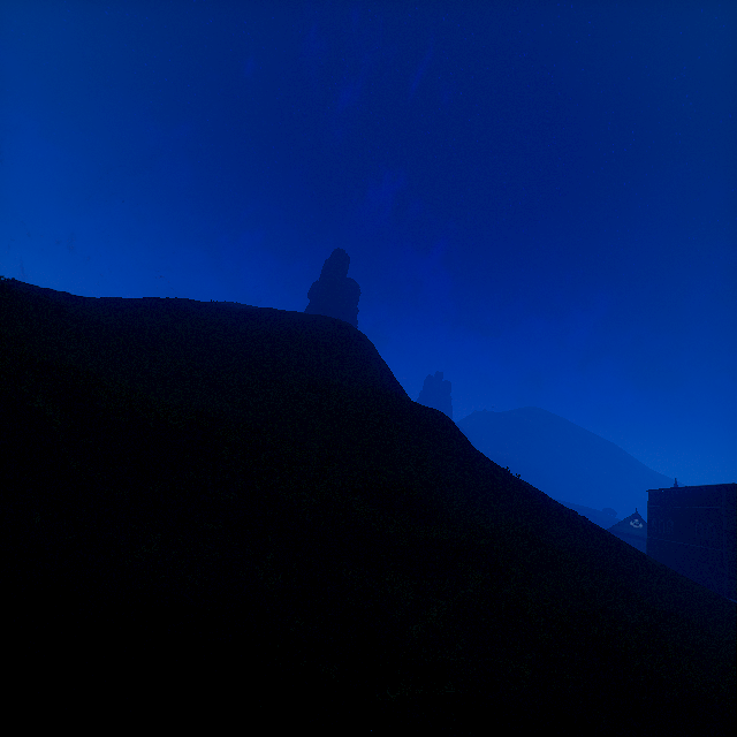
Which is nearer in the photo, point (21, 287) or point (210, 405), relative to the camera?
point (210, 405)

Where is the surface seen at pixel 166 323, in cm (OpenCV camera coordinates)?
(-1742, -392, 3177)

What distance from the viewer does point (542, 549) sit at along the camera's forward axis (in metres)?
21.5

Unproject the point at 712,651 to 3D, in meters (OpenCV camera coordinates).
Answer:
(13.95, 11.47, 14.95)

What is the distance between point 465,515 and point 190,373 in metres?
19.3

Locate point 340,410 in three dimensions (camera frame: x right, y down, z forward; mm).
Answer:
(-1842, 2745, 24062)

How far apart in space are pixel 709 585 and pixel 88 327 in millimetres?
58140

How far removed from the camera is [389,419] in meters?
25.8

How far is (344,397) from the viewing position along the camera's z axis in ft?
87.7

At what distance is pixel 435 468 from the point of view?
85.7 feet

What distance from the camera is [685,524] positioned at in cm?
4194

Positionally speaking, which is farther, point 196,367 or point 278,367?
point 278,367

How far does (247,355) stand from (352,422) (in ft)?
38.8

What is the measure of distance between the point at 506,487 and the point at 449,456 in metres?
5.48

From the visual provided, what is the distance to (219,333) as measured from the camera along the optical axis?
33.1 metres

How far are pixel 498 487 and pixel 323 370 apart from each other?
18.2m

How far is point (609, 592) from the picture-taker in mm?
20453

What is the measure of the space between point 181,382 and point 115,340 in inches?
227

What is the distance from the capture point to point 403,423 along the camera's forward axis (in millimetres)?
26609

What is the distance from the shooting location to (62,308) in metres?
22.2

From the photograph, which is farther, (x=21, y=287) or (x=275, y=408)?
(x=21, y=287)

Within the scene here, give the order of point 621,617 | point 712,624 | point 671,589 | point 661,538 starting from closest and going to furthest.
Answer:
1. point 621,617
2. point 712,624
3. point 671,589
4. point 661,538

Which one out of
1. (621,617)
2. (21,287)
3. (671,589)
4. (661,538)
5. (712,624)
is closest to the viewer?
(621,617)
